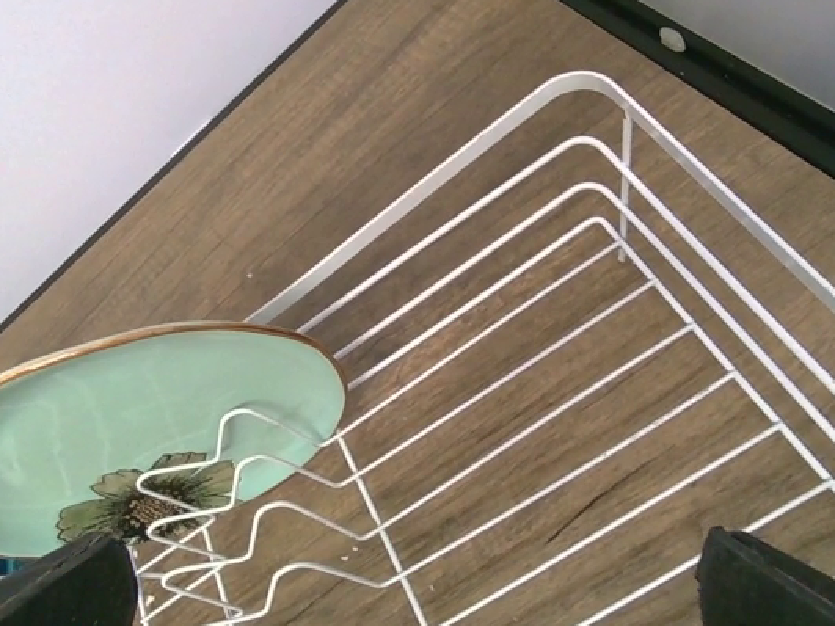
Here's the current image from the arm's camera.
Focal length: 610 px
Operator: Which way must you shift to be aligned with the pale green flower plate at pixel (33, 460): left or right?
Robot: Left.
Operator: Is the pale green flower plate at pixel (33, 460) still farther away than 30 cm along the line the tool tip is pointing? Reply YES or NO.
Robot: NO.
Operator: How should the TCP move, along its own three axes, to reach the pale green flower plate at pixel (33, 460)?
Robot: Left: 17.0 cm; down: 8.8 cm; forward: 15.1 cm.
